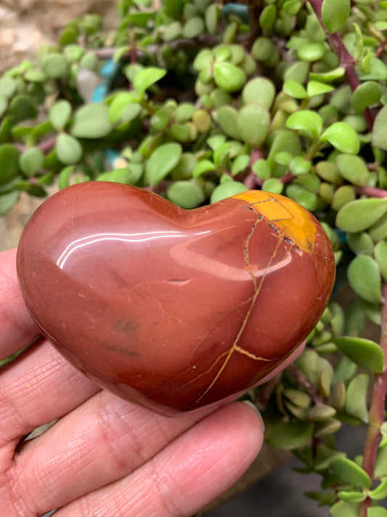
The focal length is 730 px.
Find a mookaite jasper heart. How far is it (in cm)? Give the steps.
Position in the image: (174, 289)
Opposite edges: (19, 280), (327, 299)
Apparent span = √((327 - 19)² + (299 - 280)²) = 309 px
Physical span ≈ 7.0 cm
Depth = focal length · physical span / apparent span = 730 · 7.0 / 309 = 16.5 cm
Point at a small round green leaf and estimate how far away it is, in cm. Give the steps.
Position in the image: (357, 397)
Opposite edges: (356, 418), (359, 374)
Apparent span = √((359 - 356)² + (418 - 374)²) = 44 px
Physical span ≈ 1.2 cm
Depth = focal length · physical span / apparent span = 730 · 1.2 / 44 = 19.9 cm
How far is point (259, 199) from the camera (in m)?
0.173
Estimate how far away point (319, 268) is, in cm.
16.8
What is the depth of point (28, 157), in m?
0.225
